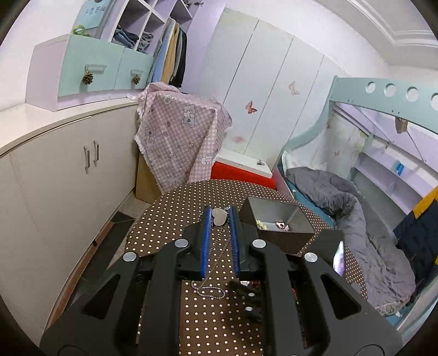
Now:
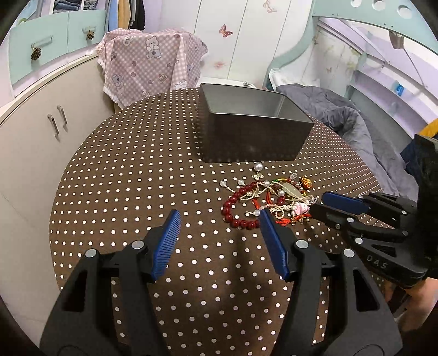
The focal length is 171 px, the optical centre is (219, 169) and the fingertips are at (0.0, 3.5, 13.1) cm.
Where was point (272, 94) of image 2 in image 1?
[289, 206]
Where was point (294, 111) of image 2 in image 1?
[302, 219]
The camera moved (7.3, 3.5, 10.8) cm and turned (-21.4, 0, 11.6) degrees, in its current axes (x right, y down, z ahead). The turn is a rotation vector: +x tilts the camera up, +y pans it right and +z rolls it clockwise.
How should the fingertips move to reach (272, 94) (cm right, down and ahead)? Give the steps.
Same point in image 1: (289, 206)
Lens distortion: too large to triangulate
Estimated depth ~ 24.6 cm
Right of the camera ~ 8.5 cm
Down from the camera ~ -12.1 cm
Offset = (right, down, depth) - fingertips = (8.5, -12.1, 24.6) - (0.0, 3.5, 13.1) = (8.5, -15.6, 11.5) cm
Between the fingers? no
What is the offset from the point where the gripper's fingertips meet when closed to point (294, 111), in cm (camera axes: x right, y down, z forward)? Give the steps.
Same point in image 1: (302, 219)
Lens distortion: too large to triangulate
Estimated depth ~ 23.0 cm
Right of the camera ~ 11.4 cm
Down from the camera ~ -8.9 cm
Offset = (right, down, depth) - fingertips = (11.4, -8.9, 23.0) - (0.0, 3.5, 13.1) = (11.4, -12.4, 9.9) cm
Between the fingers? no
